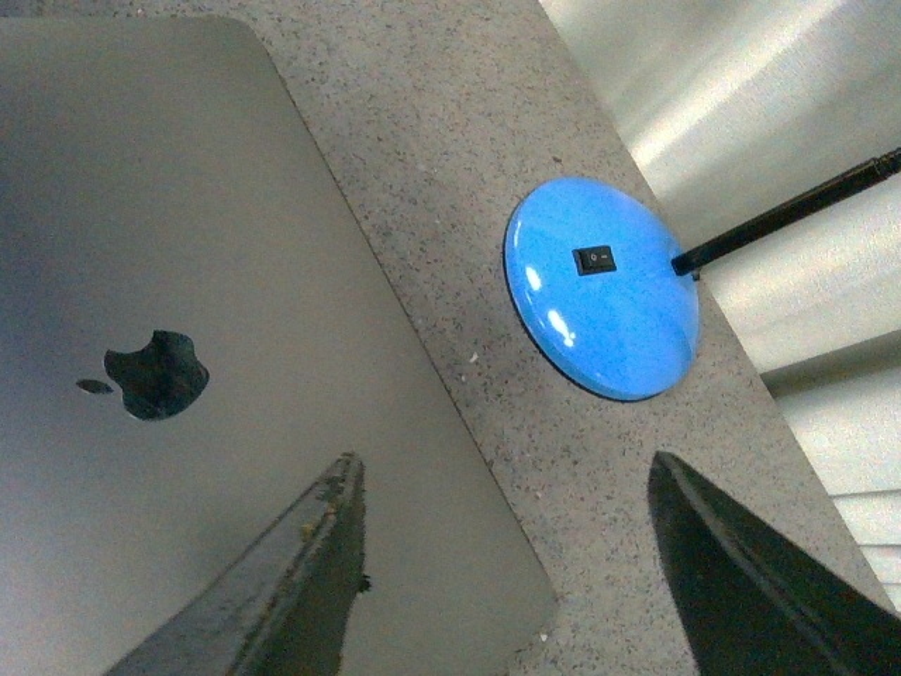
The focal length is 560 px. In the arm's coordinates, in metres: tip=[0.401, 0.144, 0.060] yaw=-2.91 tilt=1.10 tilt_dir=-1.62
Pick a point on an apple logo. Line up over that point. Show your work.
Apple logo: pixel (161, 379)
Spot straight below the gripper: (303, 556)
Offset right in the image ≈ -0.059 m
Offset up in the image ≈ 0.054 m
Image right, in the arm's axes = (cos(yaw), sin(yaw)) = (cos(-2.91), sin(-2.91)) = (-0.973, -0.230)
Image up, in the arm's axes = (-sin(yaw), cos(yaw)) = (0.230, -0.973)
Move = offset right × image right + offset up × image up = -0.059 × (-0.973, -0.230) + 0.054 × (0.230, -0.973) = (0.070, -0.039) m
New position = tip + move = (0.401, 0.144) + (0.070, -0.039) = (0.471, 0.105) m
Length of the move = √(0.070² + (-0.039)²) = 0.080 m
Lined up already (within 0.02 m)? 0.080 ≥ 0.02, so no
